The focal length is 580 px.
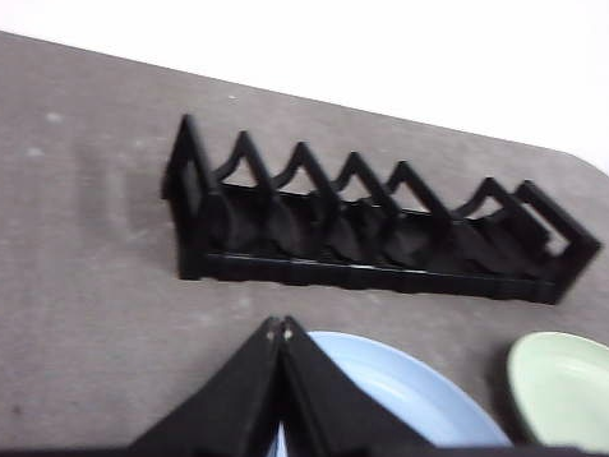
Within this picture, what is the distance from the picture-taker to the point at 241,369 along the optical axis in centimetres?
10.2

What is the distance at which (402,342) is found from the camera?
46.1 centimetres

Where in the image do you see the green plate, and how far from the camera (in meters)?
(595,404), 0.487 meters

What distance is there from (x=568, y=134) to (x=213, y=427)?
1.157 m

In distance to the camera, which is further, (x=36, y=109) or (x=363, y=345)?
(x=36, y=109)

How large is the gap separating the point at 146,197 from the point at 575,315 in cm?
44.0

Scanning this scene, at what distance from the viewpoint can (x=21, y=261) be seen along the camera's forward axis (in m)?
0.378

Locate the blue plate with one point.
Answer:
[396,398]

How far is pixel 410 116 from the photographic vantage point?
95.3 centimetres

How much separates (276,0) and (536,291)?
0.478m

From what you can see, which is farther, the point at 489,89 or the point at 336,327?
the point at 489,89

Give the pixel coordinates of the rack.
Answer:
(372, 225)

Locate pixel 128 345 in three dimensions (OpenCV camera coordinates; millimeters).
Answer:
(-109, 72, 356)

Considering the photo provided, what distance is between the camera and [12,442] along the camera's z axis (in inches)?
11.04

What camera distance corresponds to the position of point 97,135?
54.6 cm

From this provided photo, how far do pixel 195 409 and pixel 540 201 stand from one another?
1.973ft

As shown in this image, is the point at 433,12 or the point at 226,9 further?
the point at 433,12

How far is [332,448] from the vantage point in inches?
3.06

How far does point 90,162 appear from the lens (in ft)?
1.652

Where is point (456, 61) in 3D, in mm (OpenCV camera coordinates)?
(237, -261, 918)
